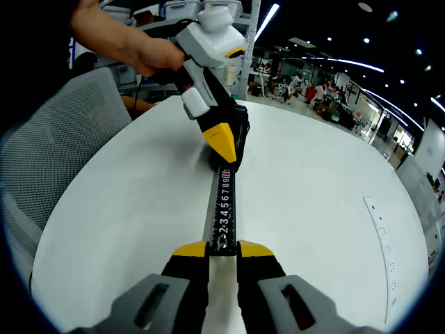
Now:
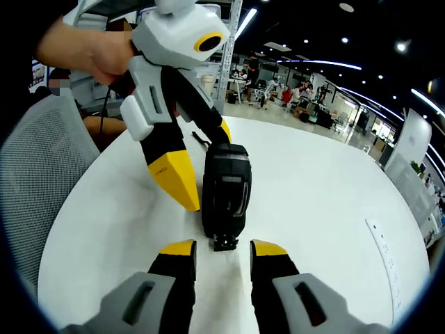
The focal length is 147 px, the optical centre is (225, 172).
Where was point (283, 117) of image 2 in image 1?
[306, 113]
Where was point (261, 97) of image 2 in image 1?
[285, 92]
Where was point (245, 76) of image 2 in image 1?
[269, 70]
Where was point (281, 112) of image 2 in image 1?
[304, 108]
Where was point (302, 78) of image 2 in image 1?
[326, 77]
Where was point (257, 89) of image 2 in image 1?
[281, 84]
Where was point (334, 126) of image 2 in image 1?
[355, 128]
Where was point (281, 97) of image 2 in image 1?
[305, 94]
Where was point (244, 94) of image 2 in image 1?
[268, 88]
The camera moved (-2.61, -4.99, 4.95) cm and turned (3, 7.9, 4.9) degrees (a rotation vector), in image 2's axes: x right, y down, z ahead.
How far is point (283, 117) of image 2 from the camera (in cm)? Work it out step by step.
In image 1: (306, 113)
Lens distortion: too large to triangulate
Depth by eye ≈ 356.8 cm
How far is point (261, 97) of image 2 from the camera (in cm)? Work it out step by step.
In image 1: (285, 92)
Lens distortion: too large to triangulate
Depth by eye ≈ 372.4 cm
